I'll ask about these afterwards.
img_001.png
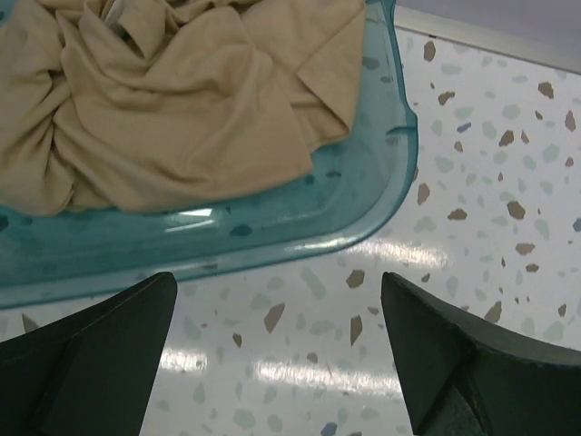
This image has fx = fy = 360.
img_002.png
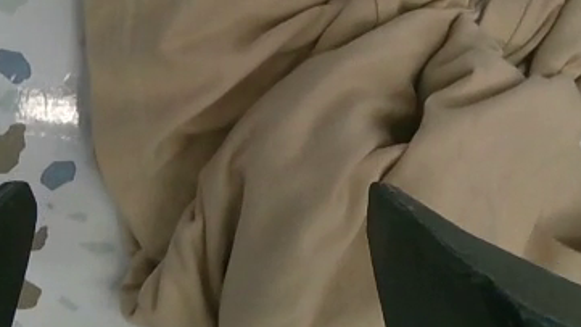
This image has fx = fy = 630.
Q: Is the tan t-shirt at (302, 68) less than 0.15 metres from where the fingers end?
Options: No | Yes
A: Yes
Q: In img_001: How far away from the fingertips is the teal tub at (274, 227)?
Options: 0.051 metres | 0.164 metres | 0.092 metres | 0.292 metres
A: 0.164 metres
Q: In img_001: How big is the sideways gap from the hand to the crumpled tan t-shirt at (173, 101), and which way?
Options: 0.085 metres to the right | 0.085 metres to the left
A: 0.085 metres to the left
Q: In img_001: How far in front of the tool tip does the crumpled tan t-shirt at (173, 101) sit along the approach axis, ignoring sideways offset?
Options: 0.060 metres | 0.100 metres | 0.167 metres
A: 0.167 metres
